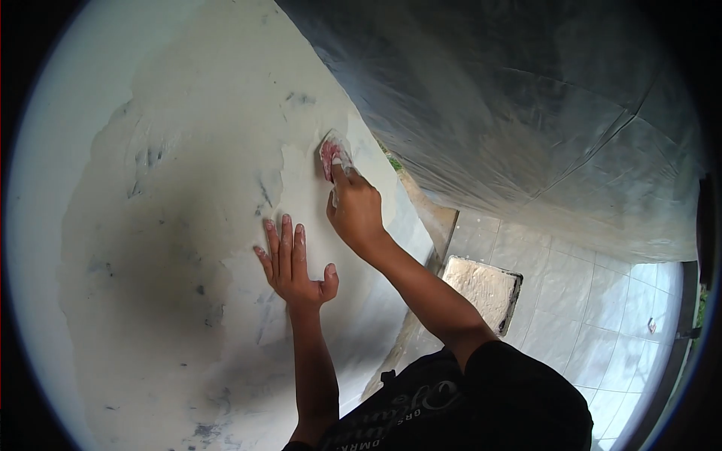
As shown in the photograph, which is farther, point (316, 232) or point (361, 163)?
point (361, 163)

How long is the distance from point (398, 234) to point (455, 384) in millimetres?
472

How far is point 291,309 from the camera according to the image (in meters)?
0.356

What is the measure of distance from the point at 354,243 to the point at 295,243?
0.087 metres

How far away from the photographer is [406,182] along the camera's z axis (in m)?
1.805

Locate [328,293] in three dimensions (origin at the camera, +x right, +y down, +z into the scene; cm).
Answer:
(-4.5, 8.9, 32.0)

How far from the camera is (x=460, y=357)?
0.294 meters

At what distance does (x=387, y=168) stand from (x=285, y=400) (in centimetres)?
62.7

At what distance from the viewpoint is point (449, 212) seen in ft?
5.199

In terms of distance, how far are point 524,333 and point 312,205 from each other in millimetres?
1426

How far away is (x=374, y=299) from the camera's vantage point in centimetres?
67.9

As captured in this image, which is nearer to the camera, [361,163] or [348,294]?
[361,163]

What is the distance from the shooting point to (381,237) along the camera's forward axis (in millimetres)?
341

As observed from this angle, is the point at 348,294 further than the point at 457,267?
No

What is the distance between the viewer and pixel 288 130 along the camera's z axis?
0.291 m

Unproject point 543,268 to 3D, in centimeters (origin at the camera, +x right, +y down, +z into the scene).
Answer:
(114.3, 23.5, 110.0)

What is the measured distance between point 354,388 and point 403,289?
73.9 cm

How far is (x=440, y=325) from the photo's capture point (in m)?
0.338

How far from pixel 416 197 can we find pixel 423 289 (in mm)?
1481

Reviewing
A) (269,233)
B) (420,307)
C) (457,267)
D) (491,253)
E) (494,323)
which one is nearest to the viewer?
(269,233)

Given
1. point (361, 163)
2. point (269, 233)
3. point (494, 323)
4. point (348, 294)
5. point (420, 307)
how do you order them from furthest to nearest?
point (494, 323) → point (348, 294) → point (361, 163) → point (420, 307) → point (269, 233)

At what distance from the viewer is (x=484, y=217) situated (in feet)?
4.683

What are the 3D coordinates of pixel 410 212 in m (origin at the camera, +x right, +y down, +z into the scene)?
(0.157, -0.059, 0.719)
